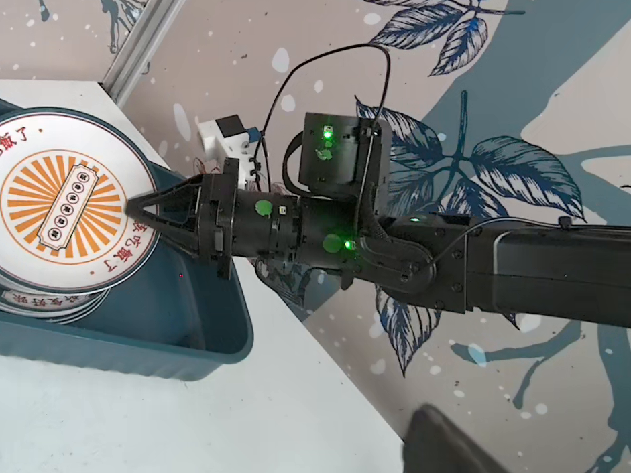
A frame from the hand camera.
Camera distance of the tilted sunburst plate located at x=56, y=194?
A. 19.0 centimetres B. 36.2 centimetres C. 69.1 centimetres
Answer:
B.
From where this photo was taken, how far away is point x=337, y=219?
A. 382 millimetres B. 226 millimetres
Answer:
A.
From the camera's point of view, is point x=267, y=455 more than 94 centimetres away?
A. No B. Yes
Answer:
A.
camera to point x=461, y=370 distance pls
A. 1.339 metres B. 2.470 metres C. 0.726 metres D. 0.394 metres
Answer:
C.
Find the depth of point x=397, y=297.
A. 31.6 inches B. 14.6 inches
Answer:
B.
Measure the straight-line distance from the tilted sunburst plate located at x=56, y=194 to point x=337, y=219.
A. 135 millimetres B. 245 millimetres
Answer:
B.
